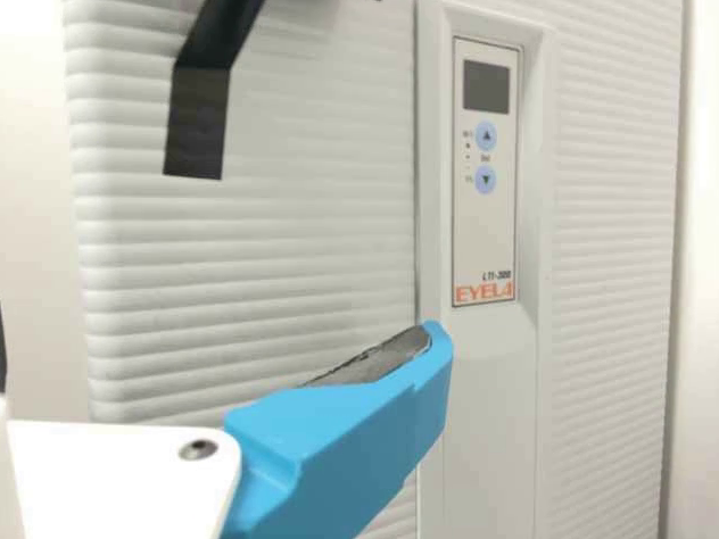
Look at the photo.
How far is the spot at pixel 378,290 beyond the spot at pixel 187,334 as seen from the camera?
That's about 31mm.
Compute the depth of the spot at pixel 201,73 in camera coordinates.
Approximately 153mm.
Camera distance of the spot at pixel 188,227?
Roughly 155mm from the viewpoint.
Say which is more distant from the camera: the spot at pixel 535,135 or the spot at pixel 157,207.
The spot at pixel 535,135, it's more distant.
Calculate the distance from the spot at pixel 187,334 to the spot at pixel 157,207.
About 39mm apart.
The spot at pixel 237,287 is how far from the camera?
I'd say 164mm.
